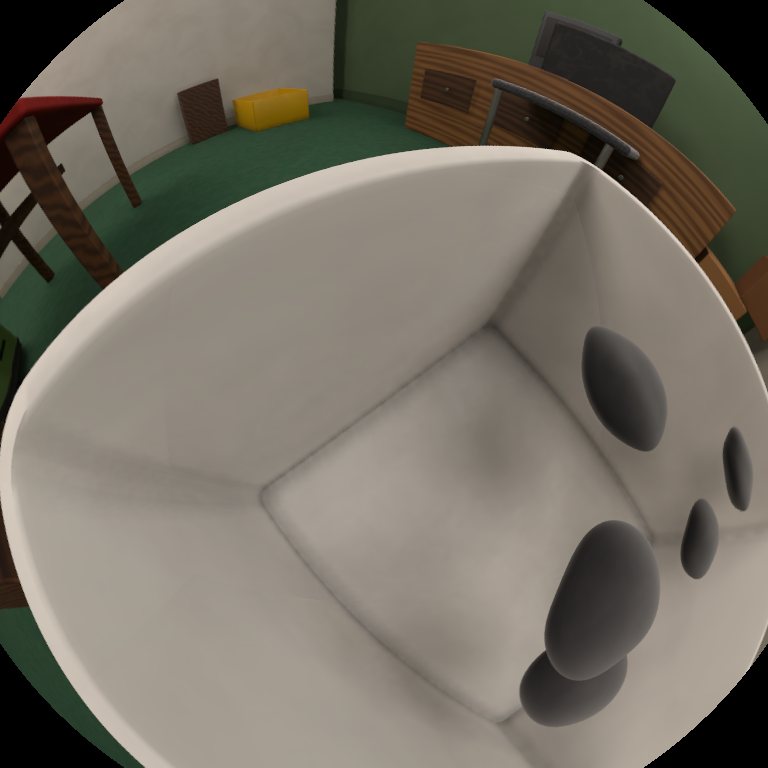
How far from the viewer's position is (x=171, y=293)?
103 millimetres

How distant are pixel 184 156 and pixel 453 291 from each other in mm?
2428

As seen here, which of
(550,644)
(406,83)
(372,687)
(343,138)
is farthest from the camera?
(406,83)

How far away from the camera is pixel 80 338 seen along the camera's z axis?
0.252 feet

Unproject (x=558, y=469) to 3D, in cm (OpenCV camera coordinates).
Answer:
(41.7, 20.4, 55.6)

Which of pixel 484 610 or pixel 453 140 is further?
pixel 453 140

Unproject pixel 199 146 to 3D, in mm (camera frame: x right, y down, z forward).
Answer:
(-1471, -1893, 1292)

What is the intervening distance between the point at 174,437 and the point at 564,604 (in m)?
0.316

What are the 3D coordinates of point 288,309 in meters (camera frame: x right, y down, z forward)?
(-0.065, -0.051, 0.177)

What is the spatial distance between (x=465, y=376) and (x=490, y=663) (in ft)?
2.279

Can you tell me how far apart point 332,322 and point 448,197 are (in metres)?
0.142

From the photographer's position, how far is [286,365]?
0.230 metres

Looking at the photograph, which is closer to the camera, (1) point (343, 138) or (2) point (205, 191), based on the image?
(2) point (205, 191)

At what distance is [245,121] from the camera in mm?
1337

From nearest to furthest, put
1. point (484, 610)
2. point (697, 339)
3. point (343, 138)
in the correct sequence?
1. point (697, 339)
2. point (484, 610)
3. point (343, 138)

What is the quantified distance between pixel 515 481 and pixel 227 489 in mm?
557

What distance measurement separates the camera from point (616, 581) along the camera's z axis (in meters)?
0.108

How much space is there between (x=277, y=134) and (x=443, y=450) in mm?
2190

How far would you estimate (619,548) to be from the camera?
0.393 ft

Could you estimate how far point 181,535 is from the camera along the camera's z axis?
188 mm

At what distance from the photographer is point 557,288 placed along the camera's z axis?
467 millimetres

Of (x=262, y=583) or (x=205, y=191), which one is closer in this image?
(x=262, y=583)

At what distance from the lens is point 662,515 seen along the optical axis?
42.7 cm
